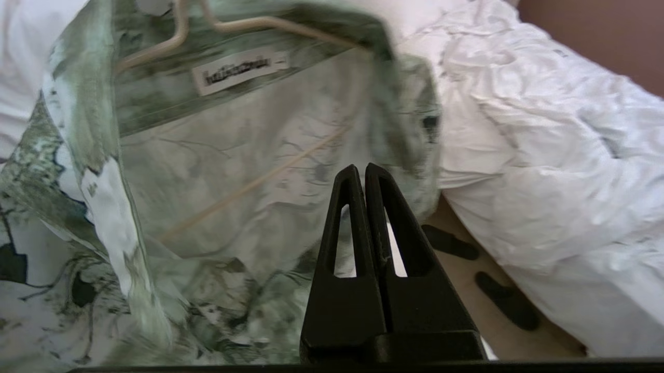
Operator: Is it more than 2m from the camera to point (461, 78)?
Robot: nope
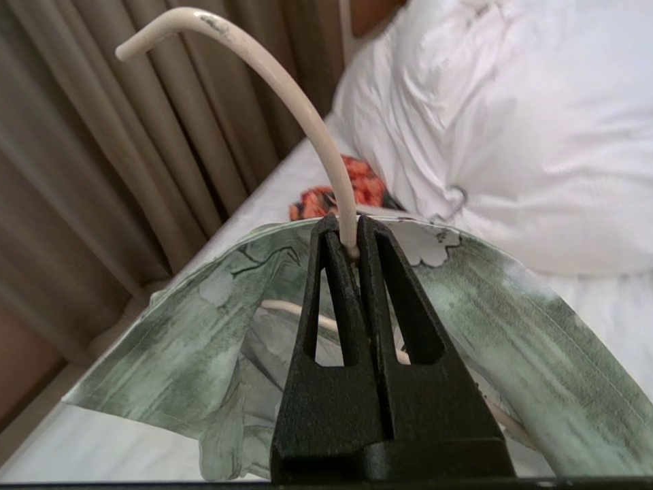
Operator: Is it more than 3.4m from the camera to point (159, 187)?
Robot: nope
